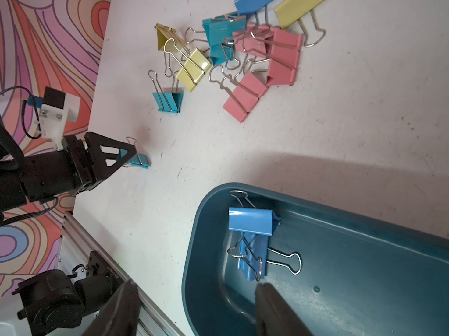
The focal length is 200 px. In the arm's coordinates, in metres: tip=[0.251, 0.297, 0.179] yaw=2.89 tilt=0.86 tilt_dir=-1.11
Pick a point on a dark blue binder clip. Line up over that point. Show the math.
Dark blue binder clip: at (255, 221)
Going straight down, the gripper lands at: (293, 248)
Error right in the image ~ -0.030 m
Error up in the image ~ 0.026 m
Image right, in the arm's axes = (cos(yaw), sin(yaw)) = (cos(2.89), sin(2.89)) = (-0.969, 0.249)
Image up, in the arm's axes = (-sin(yaw), cos(yaw)) = (-0.249, -0.969)
Move = error right * image right + error up * image up = -0.030 * (-0.969, 0.249) + 0.026 * (-0.249, -0.969) = (0.023, -0.033) m
Target = tip + move = (0.251, 0.297) + (0.023, -0.033) = (0.274, 0.264) m
Length of the move = sqrt(0.023**2 + (-0.033)**2) = 0.040 m
Lined up before moving (within 0.02 m)? 0.040 >= 0.02, so no
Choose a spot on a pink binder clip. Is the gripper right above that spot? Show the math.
Pink binder clip: at (249, 91)
Going straight down, the gripper lands at: (293, 248)
Error right in the image ~ -0.037 m
Error up in the image ~ 0.179 m
Image right, in the arm's axes = (cos(yaw), sin(yaw)) = (cos(2.89), sin(2.89)) = (-0.969, 0.249)
Image up, in the arm's axes = (-sin(yaw), cos(yaw)) = (-0.249, -0.969)
Move = error right * image right + error up * image up = -0.037 * (-0.969, 0.249) + 0.179 * (-0.249, -0.969) = (-0.009, -0.183) m
Target = tip + move = (0.251, 0.297) + (-0.009, -0.183) = (0.242, 0.114) m
Length of the move = sqrt((-0.009)**2 + (-0.183)**2) = 0.183 m
Lined up (within 0.02 m)? 0.183 >= 0.02, so no
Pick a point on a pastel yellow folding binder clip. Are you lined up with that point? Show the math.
Pastel yellow folding binder clip: at (196, 65)
Going straight down, the gripper lands at: (293, 248)
Error right in the image ~ -0.121 m
Error up in the image ~ 0.247 m
Image right, in the arm's axes = (cos(yaw), sin(yaw)) = (cos(2.89), sin(2.89)) = (-0.969, 0.249)
Image up, in the arm's axes = (-sin(yaw), cos(yaw)) = (-0.249, -0.969)
Move = error right * image right + error up * image up = -0.121 * (-0.969, 0.249) + 0.247 * (-0.249, -0.969) = (0.056, -0.269) m
Target = tip + move = (0.251, 0.297) + (0.056, -0.269) = (0.307, 0.028) m
Length of the move = sqrt(0.056**2 + (-0.269)**2) = 0.275 m
Lined up (within 0.02 m)? 0.275 >= 0.02, so no
